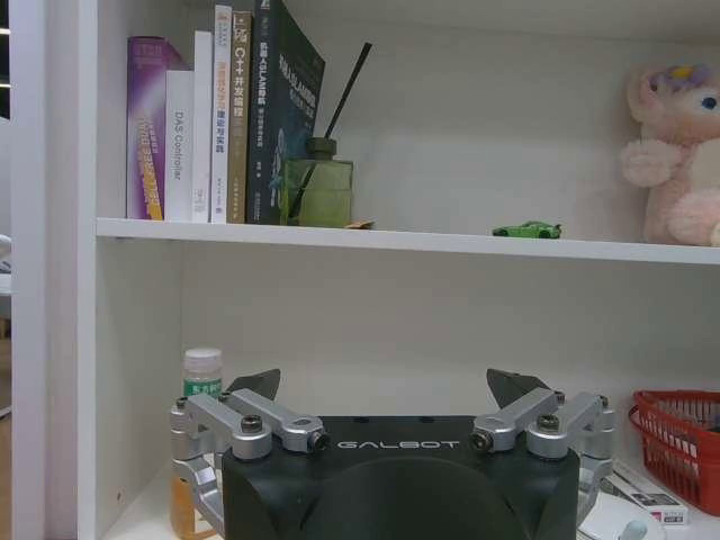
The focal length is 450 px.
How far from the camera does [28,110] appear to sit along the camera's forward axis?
2.159ft

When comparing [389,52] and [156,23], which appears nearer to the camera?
[156,23]

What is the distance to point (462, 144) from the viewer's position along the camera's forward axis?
0.69m

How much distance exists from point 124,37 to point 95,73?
8.0 cm

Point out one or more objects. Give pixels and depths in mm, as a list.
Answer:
- green reed-diffuser bottle (317,188): 558 mm

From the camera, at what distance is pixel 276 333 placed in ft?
2.28

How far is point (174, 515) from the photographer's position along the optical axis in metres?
0.49

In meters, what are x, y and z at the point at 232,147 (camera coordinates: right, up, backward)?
(-0.143, 0.142, -0.490)

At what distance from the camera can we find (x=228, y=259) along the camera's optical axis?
2.245 feet

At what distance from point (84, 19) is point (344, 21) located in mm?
375

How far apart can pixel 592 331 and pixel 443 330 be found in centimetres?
24.4

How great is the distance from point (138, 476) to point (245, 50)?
53.3 cm

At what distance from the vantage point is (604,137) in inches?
27.25

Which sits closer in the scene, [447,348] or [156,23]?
[156,23]

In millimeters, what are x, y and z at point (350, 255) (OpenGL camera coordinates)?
(-17, 32, -688)

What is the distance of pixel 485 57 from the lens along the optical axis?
2.213 feet

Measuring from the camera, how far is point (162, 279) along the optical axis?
60.8 cm

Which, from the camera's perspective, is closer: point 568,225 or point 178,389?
point 178,389
